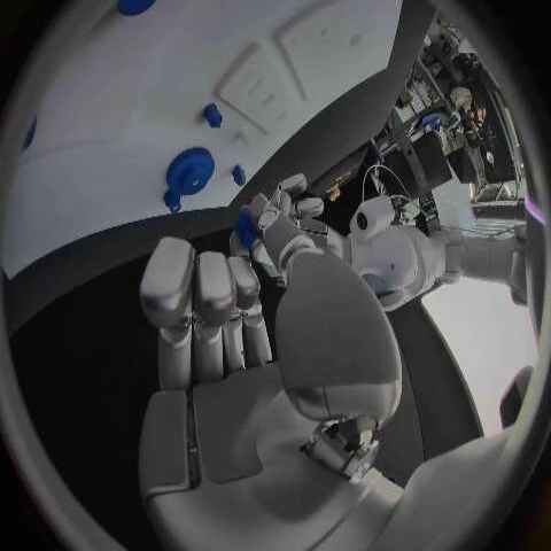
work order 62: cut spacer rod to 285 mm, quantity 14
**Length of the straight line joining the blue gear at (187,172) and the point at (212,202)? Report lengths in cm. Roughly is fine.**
13 centimeters

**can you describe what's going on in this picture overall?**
a grey robot hand fills the foreground, with another robot hand and arm beyond it near a blue object. there's a pale surface with blue parts on it, including a toothed wheel. a cluttered work area shows in the background on the right.

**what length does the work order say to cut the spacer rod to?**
285 mm

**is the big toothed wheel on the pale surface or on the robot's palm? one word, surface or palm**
surface

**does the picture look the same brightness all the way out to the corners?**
no, the corners are black

